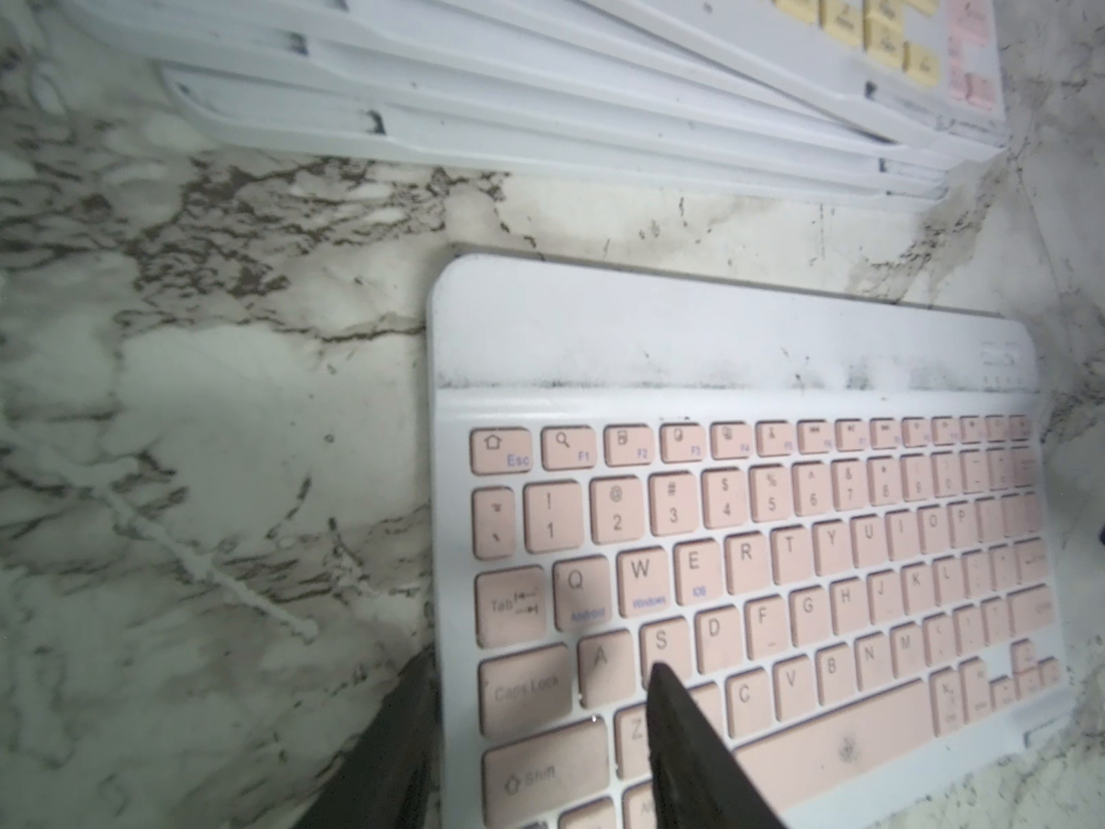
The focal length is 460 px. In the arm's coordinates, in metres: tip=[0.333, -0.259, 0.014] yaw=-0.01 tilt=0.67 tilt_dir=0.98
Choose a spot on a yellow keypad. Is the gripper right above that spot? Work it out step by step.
Yellow keypad: at (846, 30)
Going straight down, the gripper lands at: (532, 684)
Error right in the picture ≈ 0.078 m
Error up in the picture ≈ 0.145 m
Picture right, in the arm's axes = (cos(yaw), sin(yaw)) = (cos(-0.01), sin(-0.01)) = (1.000, -0.010)
Picture up, in the arm's axes = (-sin(yaw), cos(yaw)) = (0.010, 1.000)
Move = error right * picture right + error up * picture up = 0.078 * (1.000, -0.010) + 0.145 * (0.010, 1.000) = (0.079, 0.144) m
Target = tip + move = (0.333, -0.259) + (0.079, 0.144) = (0.412, -0.115) m
Length of the move = sqrt(0.079^2 + 0.144^2) = 0.164 m
Lined up (within 0.02 m)? 0.164 >= 0.02, so no
